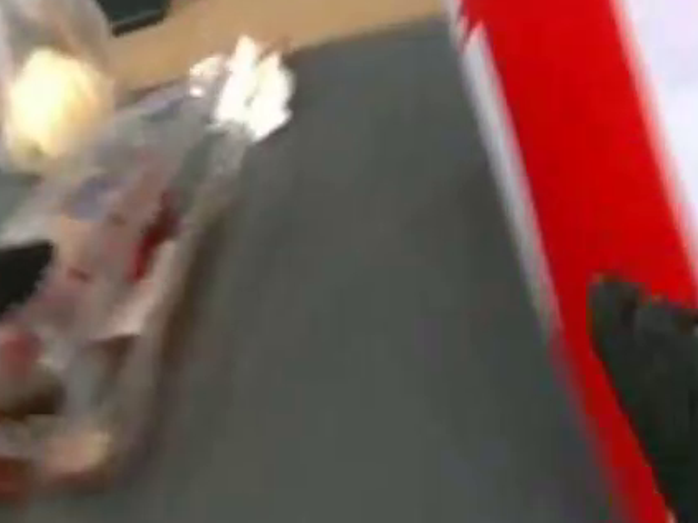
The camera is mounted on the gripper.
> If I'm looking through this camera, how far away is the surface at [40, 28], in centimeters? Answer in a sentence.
The camera is separated from the surface at [40, 28] by 48.5 cm.
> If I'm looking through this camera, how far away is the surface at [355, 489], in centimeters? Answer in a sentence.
The camera is separated from the surface at [355, 489] by 26.6 cm.
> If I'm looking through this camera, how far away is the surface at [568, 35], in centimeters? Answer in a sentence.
The camera is separated from the surface at [568, 35] by 16.2 cm.
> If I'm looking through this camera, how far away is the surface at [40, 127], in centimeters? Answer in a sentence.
The camera is separated from the surface at [40, 127] by 48.2 cm.
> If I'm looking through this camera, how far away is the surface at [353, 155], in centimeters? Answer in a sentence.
The camera is separated from the surface at [353, 155] by 43.1 cm.
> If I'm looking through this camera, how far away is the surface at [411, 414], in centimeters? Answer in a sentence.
The camera is separated from the surface at [411, 414] by 28.6 cm.
